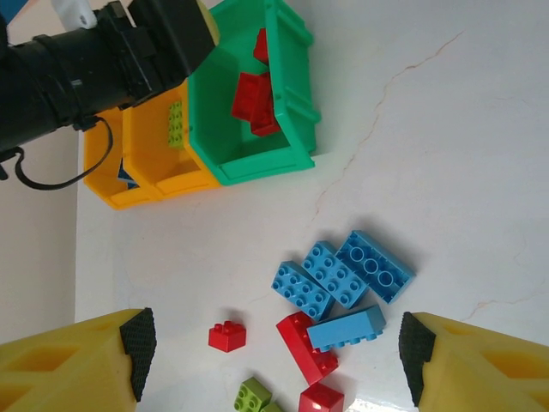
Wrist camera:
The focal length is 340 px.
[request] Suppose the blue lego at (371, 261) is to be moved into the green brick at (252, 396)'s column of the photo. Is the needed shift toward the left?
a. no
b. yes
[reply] b
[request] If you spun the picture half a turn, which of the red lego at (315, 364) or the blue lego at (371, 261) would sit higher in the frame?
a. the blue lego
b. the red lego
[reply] b
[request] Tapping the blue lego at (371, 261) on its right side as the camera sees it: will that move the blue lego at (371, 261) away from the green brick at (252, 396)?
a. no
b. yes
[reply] a
